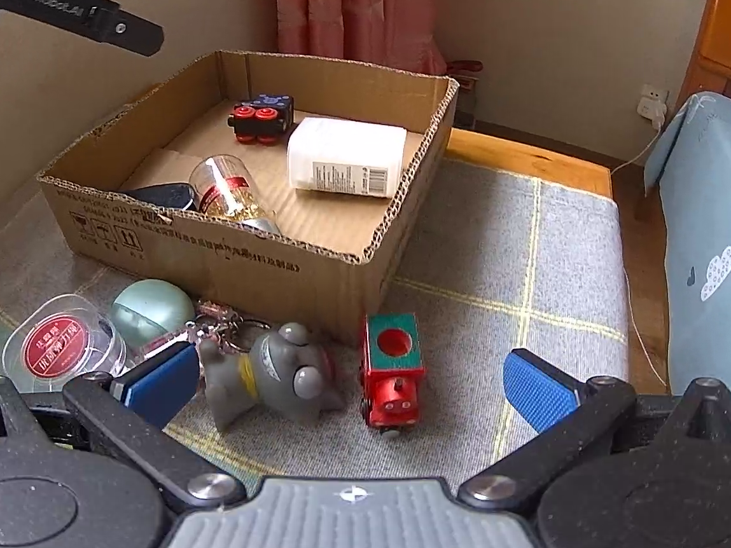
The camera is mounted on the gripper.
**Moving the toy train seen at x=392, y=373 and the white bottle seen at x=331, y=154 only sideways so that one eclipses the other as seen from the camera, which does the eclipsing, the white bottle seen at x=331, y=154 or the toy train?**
The toy train.

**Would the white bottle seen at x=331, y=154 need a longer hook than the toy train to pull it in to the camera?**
Yes.

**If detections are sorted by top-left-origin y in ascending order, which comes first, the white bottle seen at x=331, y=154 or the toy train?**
The white bottle.

